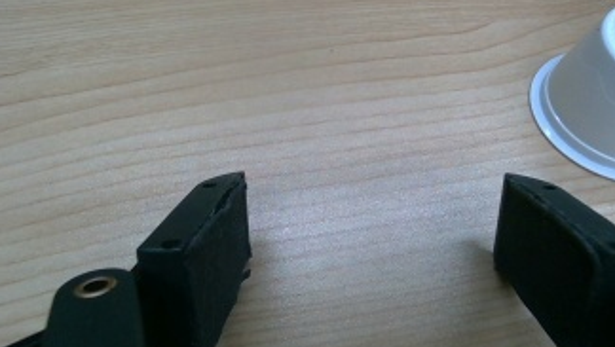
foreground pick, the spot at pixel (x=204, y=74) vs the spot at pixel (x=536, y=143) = spot at pixel (x=536, y=143)
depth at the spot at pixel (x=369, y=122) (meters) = 0.128
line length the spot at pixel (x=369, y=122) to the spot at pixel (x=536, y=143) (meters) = 0.051
